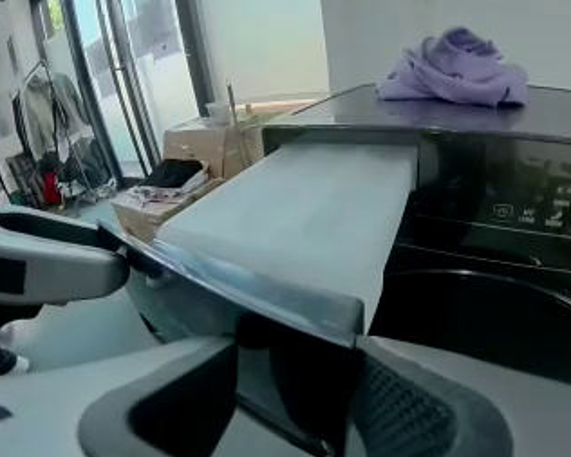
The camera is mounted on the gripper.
I'm wondering how far point (94, 206) is from point (365, 24). Use mm. Number only.
2775
I'm wondering how far point (414, 116) is from point (293, 78). Use mm. Number only.
1245
I'm wondering how far point (514, 253) is from point (510, 217). Use mm. Number only.
43
Need depth of point (514, 253) from the camera. Use mm. Number only.
230
Is point (293, 78) or is point (365, 24) the farther one from the camera?
point (293, 78)
Depth of point (411, 71) minus depth of point (510, 217) (mm)? Number only.
138
camera distance: point (94, 206) less than point (414, 116)? Return a boolean.
False
